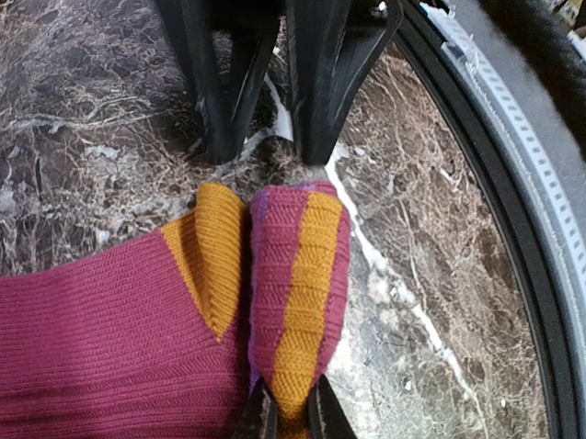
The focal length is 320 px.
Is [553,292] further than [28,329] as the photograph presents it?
Yes

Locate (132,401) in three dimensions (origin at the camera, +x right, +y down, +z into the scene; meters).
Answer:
(-0.051, 0.059, 0.081)

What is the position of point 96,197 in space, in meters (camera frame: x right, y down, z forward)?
(-0.077, -0.009, 0.107)

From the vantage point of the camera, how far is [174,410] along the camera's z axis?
84 mm

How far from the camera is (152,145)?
122 millimetres

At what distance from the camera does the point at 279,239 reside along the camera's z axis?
3.65 inches

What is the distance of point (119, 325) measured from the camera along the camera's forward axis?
0.289 feet

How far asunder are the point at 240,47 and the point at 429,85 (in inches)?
5.40

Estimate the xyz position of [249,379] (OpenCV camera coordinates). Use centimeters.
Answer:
(-1.4, 5.3, 9.4)

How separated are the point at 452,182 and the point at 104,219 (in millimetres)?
174

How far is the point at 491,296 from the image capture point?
0.475ft

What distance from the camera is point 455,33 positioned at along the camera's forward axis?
24.7cm

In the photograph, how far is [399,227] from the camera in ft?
0.47

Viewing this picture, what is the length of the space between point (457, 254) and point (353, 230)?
6.1 cm

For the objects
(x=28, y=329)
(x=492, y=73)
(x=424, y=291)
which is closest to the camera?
(x=28, y=329)

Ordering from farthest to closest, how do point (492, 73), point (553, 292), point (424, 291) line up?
point (492, 73), point (553, 292), point (424, 291)

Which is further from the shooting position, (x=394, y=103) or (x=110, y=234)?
(x=394, y=103)

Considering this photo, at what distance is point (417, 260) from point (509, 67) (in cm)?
29.0

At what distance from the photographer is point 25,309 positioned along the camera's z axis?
7.9cm

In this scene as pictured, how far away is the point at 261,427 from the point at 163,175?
9.8cm

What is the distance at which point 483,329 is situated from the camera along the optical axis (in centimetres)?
13.6

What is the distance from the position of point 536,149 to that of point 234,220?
0.863 ft
